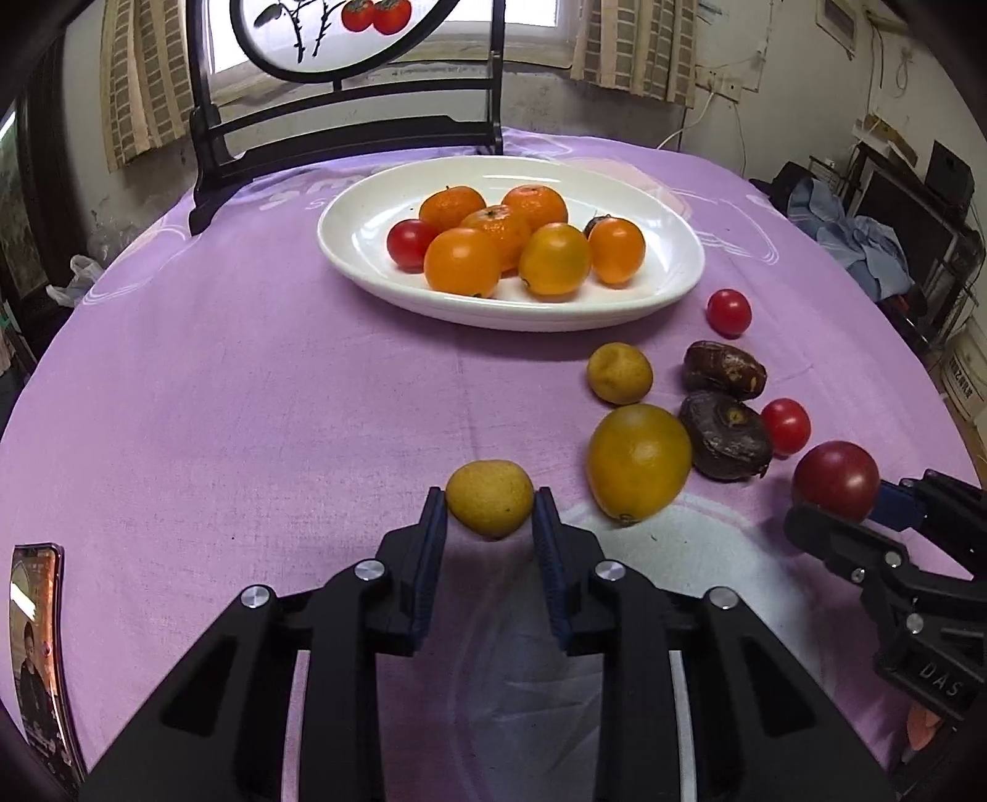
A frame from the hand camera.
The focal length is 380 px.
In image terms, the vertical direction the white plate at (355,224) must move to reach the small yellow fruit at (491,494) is down.
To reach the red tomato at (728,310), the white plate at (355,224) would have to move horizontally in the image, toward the right.
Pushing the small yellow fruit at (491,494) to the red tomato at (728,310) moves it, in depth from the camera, farther
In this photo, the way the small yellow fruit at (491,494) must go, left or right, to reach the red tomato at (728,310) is right.
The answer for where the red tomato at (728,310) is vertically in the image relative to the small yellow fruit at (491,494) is up.
